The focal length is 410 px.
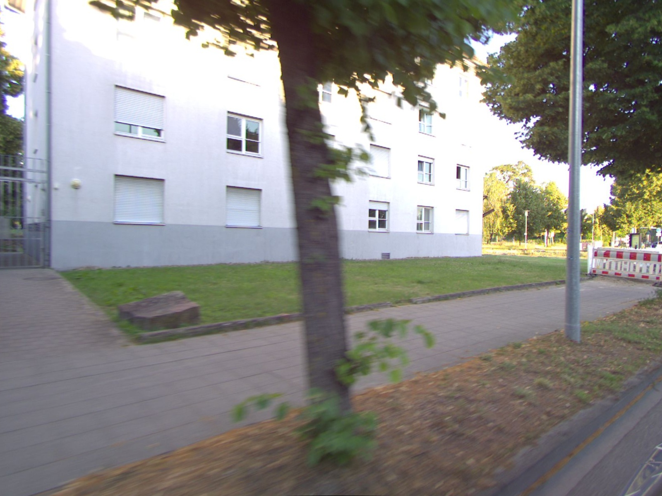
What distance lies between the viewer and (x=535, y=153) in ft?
30.7

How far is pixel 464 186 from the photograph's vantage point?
2564 centimetres

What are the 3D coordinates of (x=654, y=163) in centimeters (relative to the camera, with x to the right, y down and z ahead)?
(778, -195, 972)

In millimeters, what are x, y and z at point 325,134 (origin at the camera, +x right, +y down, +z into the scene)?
(-37, -714, 2689)

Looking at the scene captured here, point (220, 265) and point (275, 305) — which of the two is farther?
point (220, 265)

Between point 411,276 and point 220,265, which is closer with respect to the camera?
point 411,276

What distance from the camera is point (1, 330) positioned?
540cm

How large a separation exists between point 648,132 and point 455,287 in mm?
5702

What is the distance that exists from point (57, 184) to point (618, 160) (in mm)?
14679

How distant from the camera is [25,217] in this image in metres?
11.9

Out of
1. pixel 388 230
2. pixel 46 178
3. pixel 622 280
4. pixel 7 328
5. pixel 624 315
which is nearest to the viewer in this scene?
pixel 7 328

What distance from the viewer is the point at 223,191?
50.2 feet

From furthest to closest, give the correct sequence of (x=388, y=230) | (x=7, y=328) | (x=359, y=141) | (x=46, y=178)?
1. (x=388, y=230)
2. (x=46, y=178)
3. (x=7, y=328)
4. (x=359, y=141)

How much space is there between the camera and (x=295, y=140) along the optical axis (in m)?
2.56

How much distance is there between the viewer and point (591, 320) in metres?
7.15

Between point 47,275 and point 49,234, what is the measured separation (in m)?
2.01

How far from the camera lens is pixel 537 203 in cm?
5776

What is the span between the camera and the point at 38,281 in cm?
956

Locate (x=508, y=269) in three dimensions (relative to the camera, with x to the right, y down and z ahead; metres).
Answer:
(7.02, 0.82, 16.11)

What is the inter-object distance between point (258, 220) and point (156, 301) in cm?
1023

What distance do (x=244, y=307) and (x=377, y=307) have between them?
240 cm

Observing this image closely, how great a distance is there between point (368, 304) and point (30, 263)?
484 inches

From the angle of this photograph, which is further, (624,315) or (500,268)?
(500,268)
